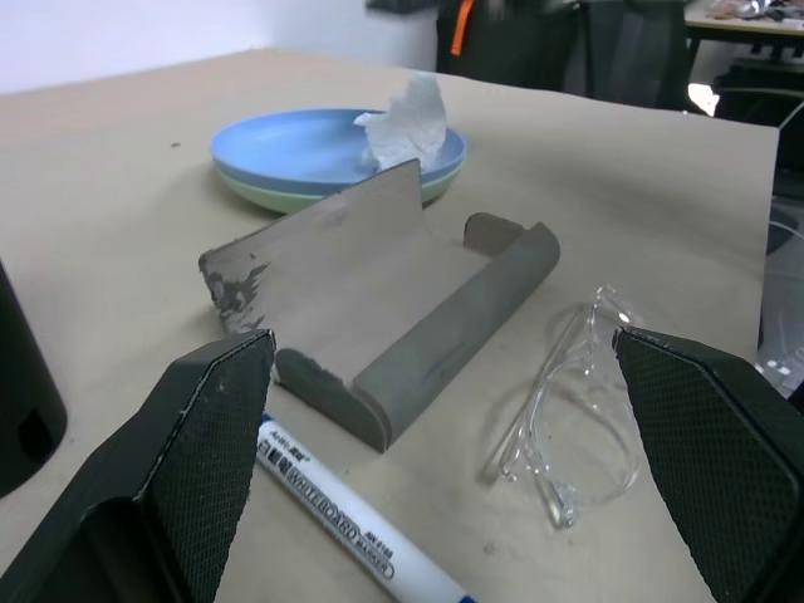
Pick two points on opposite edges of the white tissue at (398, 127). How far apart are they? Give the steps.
Physical size ≈ 5.6 cm
Edge pixels: (367, 135), (445, 116)
Apparent size = √((445 − 367)² + (135 − 116)²) = 80 px
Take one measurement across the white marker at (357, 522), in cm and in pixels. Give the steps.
Physical size ≈ 1.2 cm
Edge pixels: (340, 542), (370, 508)
Apparent size = √((370 − 340)² + (542 − 508)²) = 45 px
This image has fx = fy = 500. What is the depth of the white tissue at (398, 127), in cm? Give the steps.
Depth = focal length × physical size / apparent size = 500 × 5.6 / 80 = 35.0 cm
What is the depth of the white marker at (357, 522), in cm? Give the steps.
Depth = focal length × physical size / apparent size = 500 × 1.2 / 45 = 13.3 cm
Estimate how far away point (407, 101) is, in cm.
33.7
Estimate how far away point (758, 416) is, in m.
0.064
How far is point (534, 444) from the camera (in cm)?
17.7
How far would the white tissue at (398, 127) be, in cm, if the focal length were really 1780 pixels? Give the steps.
Depth = focal length × physical size / apparent size = 1780 × 5.6 / 80 = 124.6 cm
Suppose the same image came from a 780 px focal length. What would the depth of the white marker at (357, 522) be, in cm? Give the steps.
Depth = focal length × physical size / apparent size = 780 × 1.2 / 45 = 20.8 cm
